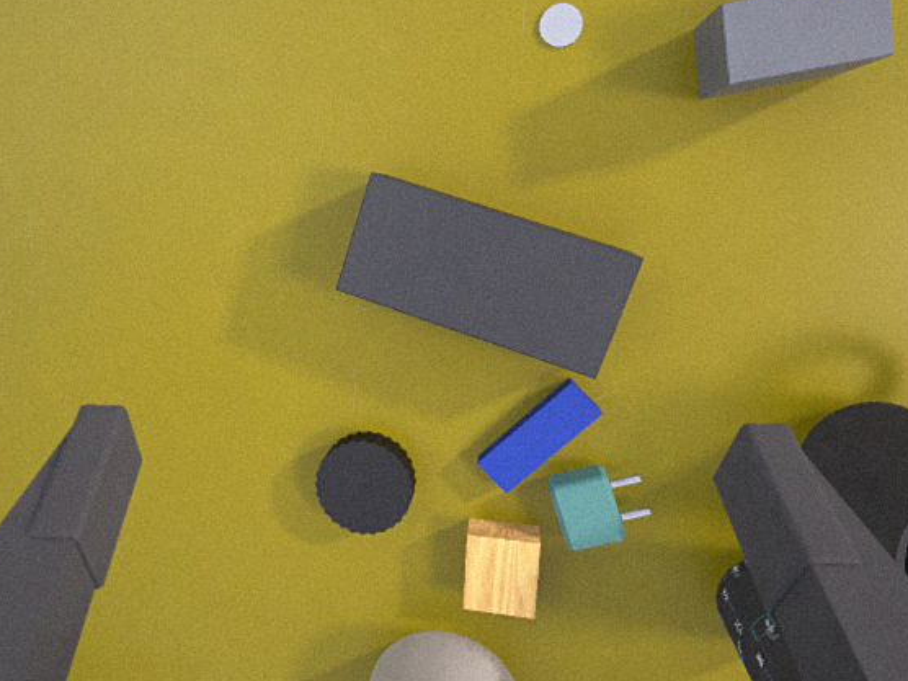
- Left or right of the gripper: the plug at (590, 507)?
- Right
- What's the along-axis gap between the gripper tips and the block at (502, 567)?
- About 0.131 m
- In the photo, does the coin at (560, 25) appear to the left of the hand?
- No
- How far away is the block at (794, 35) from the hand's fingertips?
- About 0.286 m
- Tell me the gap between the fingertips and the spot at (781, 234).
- About 0.320 m
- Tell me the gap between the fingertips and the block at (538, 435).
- About 0.286 m
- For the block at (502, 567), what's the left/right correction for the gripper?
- Right by 0.065 m
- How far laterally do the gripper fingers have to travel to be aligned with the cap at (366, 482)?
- Left by 0.011 m
